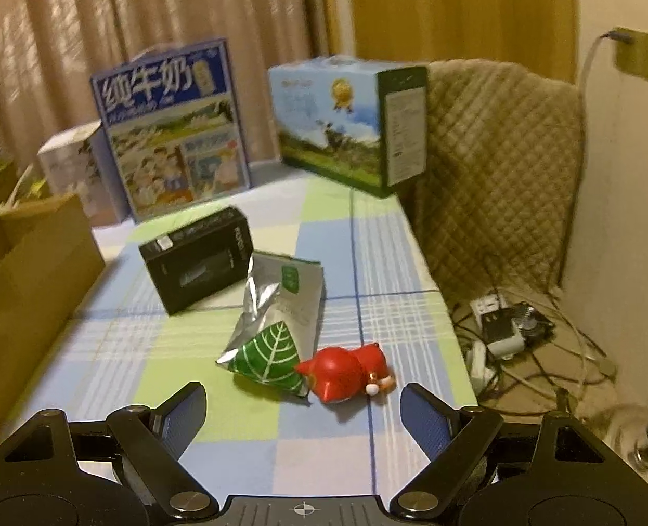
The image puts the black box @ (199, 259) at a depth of 425 millimeters.
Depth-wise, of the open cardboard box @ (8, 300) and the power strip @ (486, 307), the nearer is the open cardboard box.
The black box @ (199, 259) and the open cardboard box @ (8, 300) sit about 237 millimeters from each other.
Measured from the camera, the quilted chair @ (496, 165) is 746 millimeters away.
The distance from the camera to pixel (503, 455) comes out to 78 millimeters.
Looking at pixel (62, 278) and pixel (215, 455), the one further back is pixel (62, 278).
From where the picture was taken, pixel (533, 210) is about 789 millimeters away.
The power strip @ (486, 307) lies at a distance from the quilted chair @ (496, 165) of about 299 millimeters.
